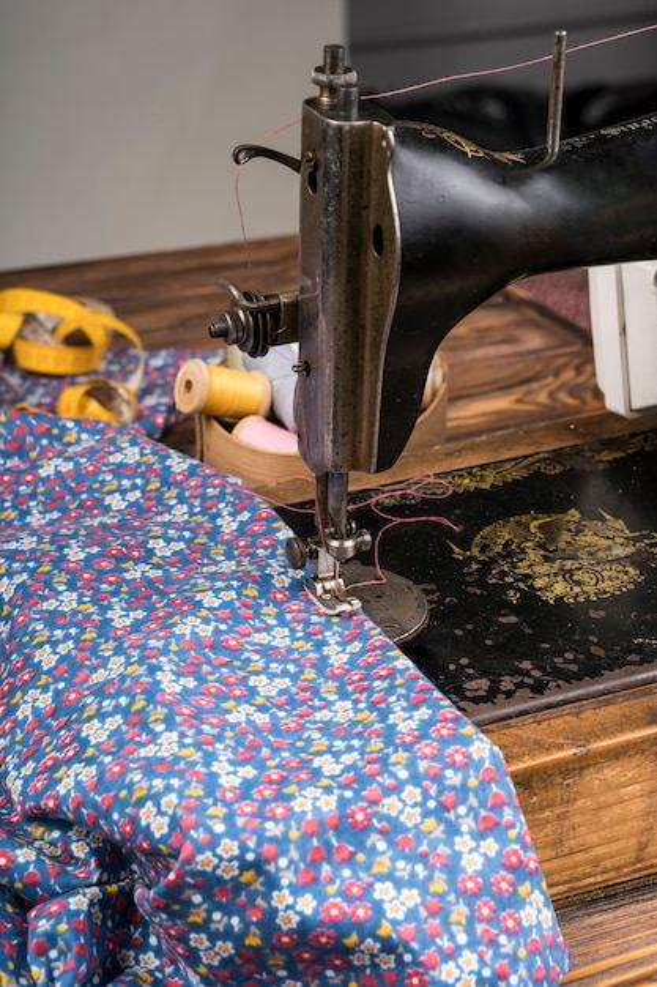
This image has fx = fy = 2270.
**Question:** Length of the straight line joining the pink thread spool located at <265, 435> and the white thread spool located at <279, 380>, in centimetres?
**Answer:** about 3.9 cm

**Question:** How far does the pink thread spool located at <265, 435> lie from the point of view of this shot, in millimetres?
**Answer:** about 1055 mm

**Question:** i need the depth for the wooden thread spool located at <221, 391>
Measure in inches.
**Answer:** about 41.8 in

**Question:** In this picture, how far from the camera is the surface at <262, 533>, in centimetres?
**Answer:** about 92.2 cm

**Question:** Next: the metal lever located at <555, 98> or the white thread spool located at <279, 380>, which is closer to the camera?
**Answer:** the metal lever

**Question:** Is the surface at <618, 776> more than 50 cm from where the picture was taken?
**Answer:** yes

